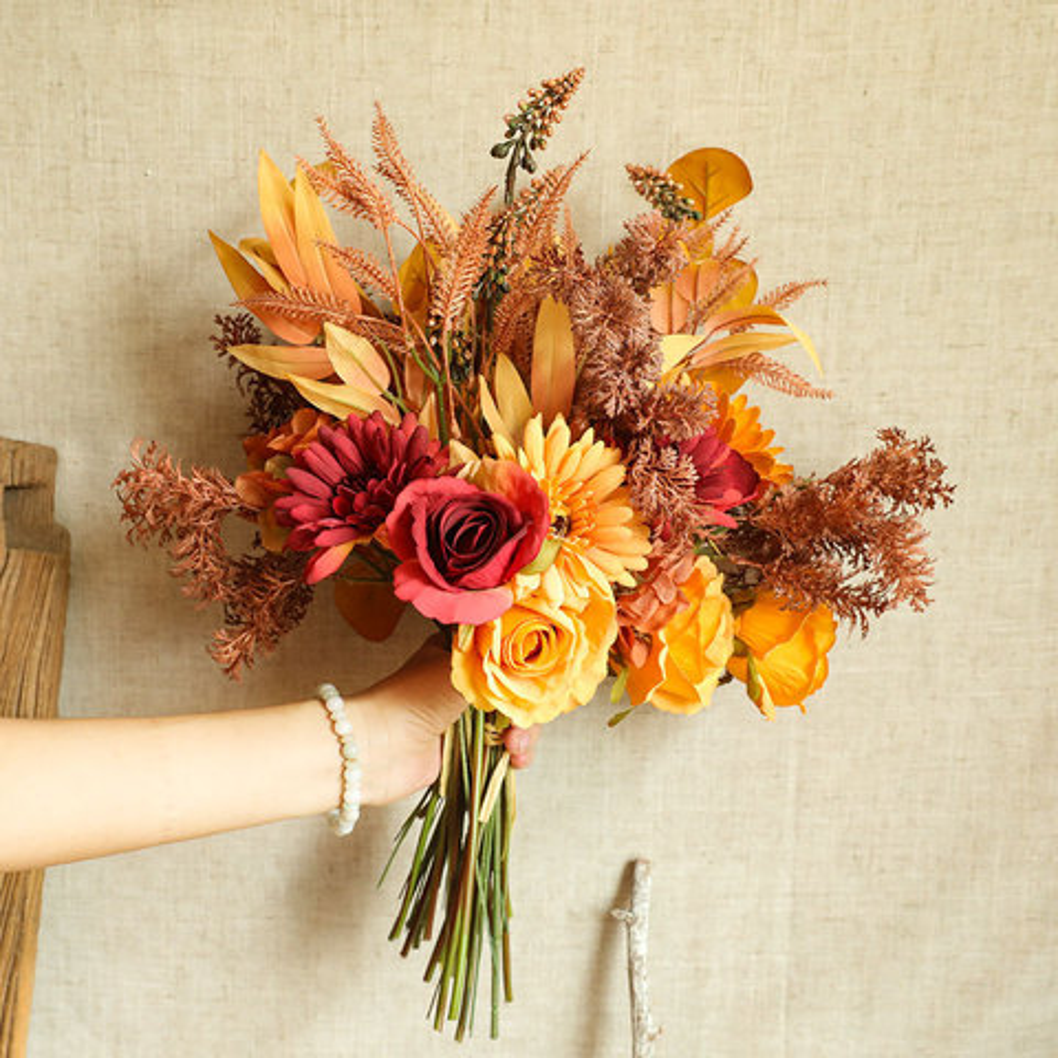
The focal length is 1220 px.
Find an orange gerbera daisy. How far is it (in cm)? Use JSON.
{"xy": [583, 499], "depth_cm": 47.7}
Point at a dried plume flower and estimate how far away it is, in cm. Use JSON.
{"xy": [208, 556], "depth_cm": 51.0}
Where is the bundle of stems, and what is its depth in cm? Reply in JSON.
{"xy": [463, 871], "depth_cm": 55.7}
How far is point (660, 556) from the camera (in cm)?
49.8
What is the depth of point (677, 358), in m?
0.51
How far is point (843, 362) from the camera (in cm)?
62.1
